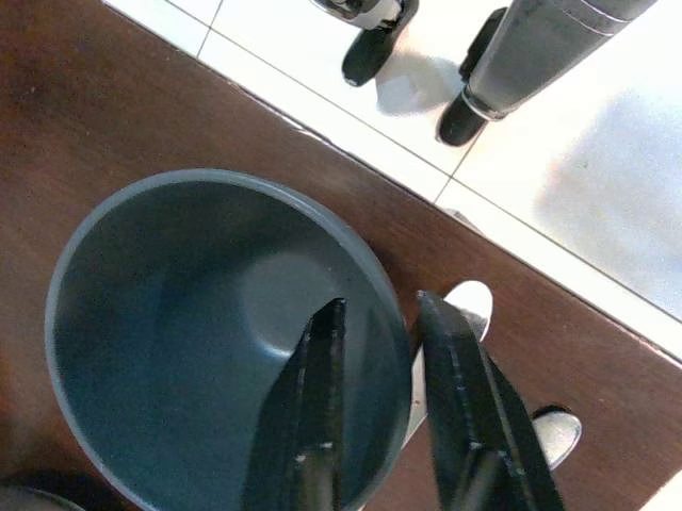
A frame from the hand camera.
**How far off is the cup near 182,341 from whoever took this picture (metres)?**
0.152 metres

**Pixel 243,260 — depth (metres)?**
0.163 metres

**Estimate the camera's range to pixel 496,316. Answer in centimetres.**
17.5 centimetres

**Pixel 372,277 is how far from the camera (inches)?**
4.1 inches

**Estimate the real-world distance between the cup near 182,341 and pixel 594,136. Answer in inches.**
28.2 inches

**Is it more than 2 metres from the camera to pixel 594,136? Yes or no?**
No

